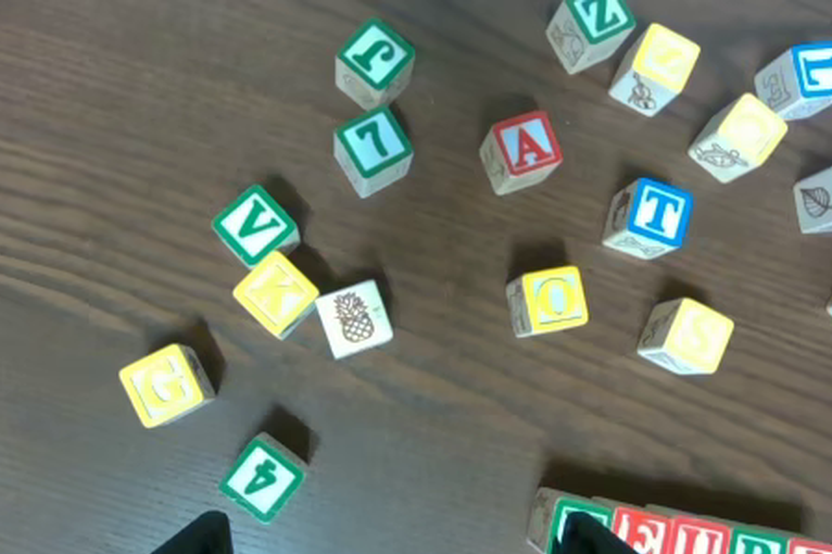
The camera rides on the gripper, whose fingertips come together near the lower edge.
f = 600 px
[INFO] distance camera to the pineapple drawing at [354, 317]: 287mm
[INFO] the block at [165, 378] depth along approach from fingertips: 169mm
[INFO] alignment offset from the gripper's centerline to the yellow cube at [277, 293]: left by 53mm and down by 36mm
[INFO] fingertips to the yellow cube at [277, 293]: 204mm
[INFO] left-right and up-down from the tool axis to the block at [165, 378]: left by 103mm and down by 68mm
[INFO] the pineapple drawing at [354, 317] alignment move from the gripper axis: left by 16mm and down by 47mm
